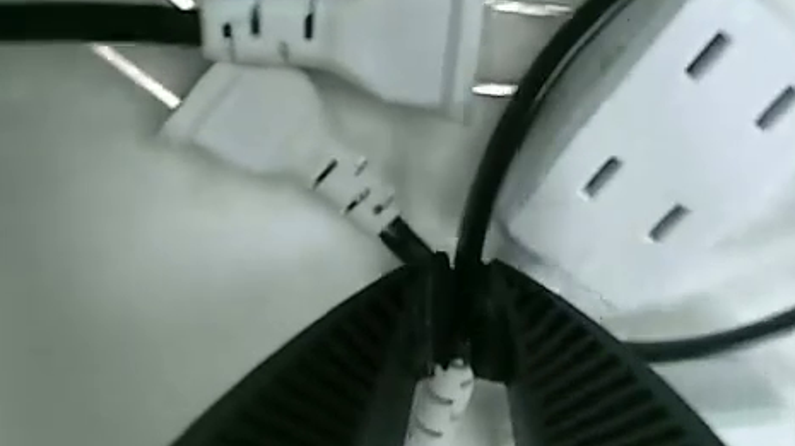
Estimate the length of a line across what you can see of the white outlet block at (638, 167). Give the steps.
True size ~ 5.2 cm
Edges: (542, 260), (789, 24)
Size in the image = sqrt((789 - 542)**2 + (260 - 24)**2) = 342 px
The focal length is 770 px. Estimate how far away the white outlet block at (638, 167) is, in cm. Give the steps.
Depth = focal length * true size / size in the image = 770 * 5.2 / 342 = 11.7 cm
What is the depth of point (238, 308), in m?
0.148
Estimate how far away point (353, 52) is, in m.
0.118
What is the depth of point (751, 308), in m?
0.141
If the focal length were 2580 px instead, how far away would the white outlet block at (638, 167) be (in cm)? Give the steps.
Depth = focal length * true size / size in the image = 2580 * 5.2 / 342 = 39.2 cm
